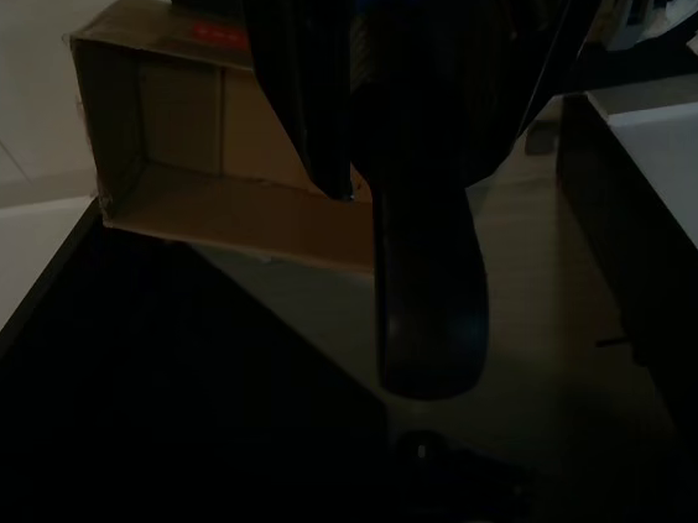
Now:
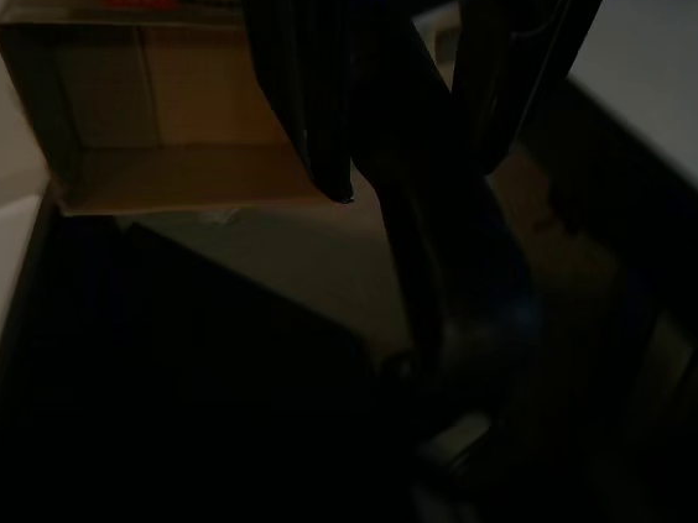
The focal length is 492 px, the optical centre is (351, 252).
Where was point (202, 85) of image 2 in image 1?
[274, 126]
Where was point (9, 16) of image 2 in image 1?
[90, 33]
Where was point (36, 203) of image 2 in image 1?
[86, 205]
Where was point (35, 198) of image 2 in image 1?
[88, 200]
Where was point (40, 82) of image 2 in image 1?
[112, 96]
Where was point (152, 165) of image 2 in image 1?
[207, 192]
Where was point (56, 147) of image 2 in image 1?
[113, 159]
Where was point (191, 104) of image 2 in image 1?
[259, 141]
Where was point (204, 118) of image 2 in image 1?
[270, 157]
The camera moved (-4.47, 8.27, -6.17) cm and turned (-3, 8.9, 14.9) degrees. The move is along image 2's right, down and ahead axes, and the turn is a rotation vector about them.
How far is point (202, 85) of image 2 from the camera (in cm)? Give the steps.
In image 1: (274, 126)
Lens distortion: small
Without the rotation = (274, 126) rotated by (3, -8.9, -14.9) degrees = (157, 128)
Parallax in x = 157 − 202 = -45 px
Pixels from centre = 157 − 351 = -194 px
Depth = (focal length × move right − pixels from centre × move ahead) ÷ parallax = (492 × (-4.47) − (-194) × (-6.17)) ÷ (-45) = (-2199.24 − 1196.98) ÷ (-45) = -3396.22 ÷ (-45) = 75.5 cm
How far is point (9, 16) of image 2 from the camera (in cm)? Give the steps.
In image 1: (90, 33)
Lens distortion: small
Without the rotation = (90, 33) rotated by (3, -8.9, -14.9) degrees = (-85, 71)
Parallax in x = -85 − 9 = -94 px
Pixels from centre = -85 − 351 = -436 px
Depth = (focal length × move right − pixels from centre × move ahead) ÷ parallax = (492 × (-4.47) − (-436) × (-6.17)) ÷ (-94) = (-2199.24 − 2690.12) ÷ (-94) = -4889.36 ÷ (-94) = 52.0 cm
